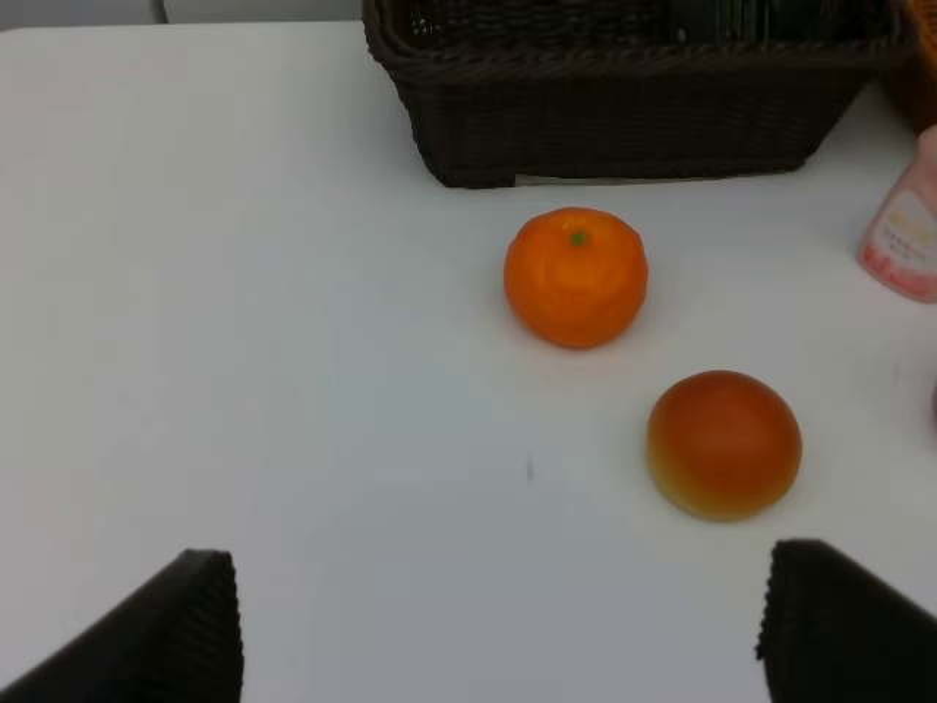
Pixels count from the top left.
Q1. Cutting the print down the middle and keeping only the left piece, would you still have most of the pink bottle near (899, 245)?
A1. no

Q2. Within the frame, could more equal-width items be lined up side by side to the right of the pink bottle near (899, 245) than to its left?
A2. no

